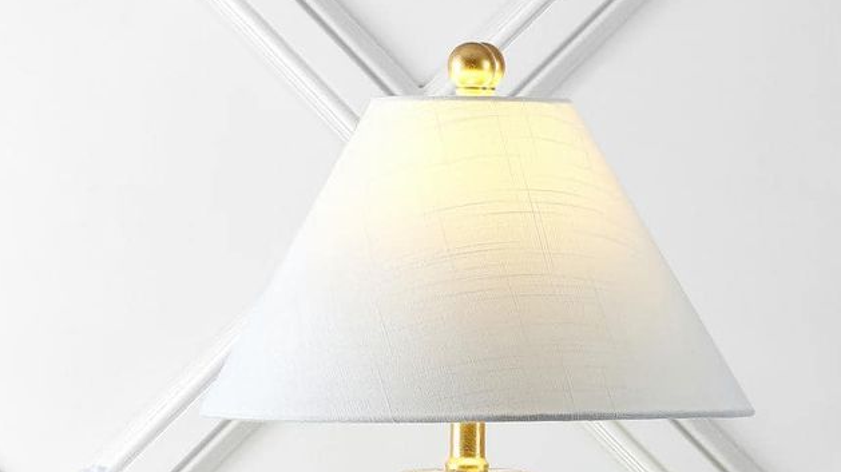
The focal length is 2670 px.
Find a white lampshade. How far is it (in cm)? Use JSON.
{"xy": [473, 286], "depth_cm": 164.8}
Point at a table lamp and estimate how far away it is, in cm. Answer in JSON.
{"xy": [465, 344], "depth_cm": 162.6}
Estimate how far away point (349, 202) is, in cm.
170.4
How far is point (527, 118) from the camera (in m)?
1.709
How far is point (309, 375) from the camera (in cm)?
165.2
